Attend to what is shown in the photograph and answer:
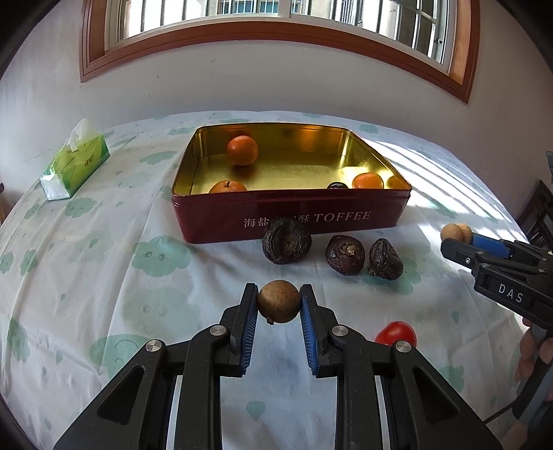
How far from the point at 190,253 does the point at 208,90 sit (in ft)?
1.985

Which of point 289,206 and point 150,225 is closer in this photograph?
point 289,206

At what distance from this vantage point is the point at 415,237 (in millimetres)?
210

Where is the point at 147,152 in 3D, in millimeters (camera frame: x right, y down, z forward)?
(-233, -146, 309)

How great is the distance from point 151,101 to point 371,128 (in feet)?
2.297

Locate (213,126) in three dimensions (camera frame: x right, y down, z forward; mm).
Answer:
(-91, -152, 264)

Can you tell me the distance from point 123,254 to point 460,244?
12.06 inches

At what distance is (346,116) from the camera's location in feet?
1.991

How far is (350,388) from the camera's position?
46mm

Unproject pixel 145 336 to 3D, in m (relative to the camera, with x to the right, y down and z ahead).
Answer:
(-0.094, 0.073, 0.117)

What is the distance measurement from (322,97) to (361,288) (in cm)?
63.1

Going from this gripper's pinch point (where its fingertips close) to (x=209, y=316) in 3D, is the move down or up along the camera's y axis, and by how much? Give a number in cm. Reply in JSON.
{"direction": "down", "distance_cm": 2.3}

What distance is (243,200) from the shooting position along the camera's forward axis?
158 mm

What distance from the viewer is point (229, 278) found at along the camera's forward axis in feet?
0.525

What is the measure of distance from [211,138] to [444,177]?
0.469 meters

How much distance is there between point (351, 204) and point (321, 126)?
17.9 centimetres

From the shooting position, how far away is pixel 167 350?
6.6 centimetres

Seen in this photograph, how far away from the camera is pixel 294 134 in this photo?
298 mm

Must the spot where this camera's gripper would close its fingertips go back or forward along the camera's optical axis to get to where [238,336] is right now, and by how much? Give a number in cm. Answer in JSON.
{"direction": "back", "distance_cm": 5.9}

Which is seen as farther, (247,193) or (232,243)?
(232,243)

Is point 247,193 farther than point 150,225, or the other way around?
point 150,225

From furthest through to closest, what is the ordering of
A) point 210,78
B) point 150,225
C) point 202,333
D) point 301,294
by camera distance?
point 210,78 → point 150,225 → point 301,294 → point 202,333

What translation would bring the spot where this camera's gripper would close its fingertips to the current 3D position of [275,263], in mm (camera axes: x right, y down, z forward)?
(-1, -11, 37)

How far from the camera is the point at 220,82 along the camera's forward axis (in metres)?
0.516

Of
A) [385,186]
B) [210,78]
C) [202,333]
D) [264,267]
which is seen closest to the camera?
[202,333]

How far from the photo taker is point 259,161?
0.292 meters

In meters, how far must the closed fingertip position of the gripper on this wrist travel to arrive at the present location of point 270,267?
0.040
